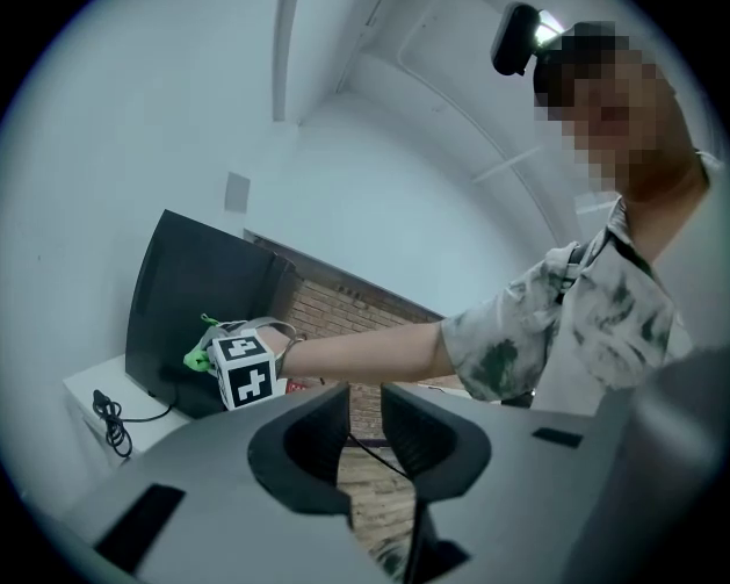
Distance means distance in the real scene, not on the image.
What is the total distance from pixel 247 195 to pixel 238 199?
0.225 ft

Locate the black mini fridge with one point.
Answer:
(187,303)

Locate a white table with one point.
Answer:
(88, 388)

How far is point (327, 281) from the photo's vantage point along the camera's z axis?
49.63 inches

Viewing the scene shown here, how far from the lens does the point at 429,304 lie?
1454mm

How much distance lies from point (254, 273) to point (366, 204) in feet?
3.63

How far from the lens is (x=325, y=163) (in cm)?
111.1

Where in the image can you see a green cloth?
(202, 355)

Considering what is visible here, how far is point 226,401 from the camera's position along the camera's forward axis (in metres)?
0.15

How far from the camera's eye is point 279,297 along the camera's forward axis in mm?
373

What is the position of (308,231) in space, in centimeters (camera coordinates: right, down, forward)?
(-37.0, -39.3, 107.9)

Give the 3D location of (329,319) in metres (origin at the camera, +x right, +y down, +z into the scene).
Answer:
(-0.264, 0.205, 1.262)

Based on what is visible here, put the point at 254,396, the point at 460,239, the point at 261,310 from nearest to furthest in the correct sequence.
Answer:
1. the point at 254,396
2. the point at 261,310
3. the point at 460,239

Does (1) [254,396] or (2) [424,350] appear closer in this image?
(1) [254,396]

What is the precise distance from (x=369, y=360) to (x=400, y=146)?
6.119 ft

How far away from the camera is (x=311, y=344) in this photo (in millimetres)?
252

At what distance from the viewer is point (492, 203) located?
1.87m

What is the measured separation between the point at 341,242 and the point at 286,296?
802mm

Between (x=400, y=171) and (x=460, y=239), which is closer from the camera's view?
(x=400, y=171)

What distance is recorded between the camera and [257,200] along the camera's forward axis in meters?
0.95
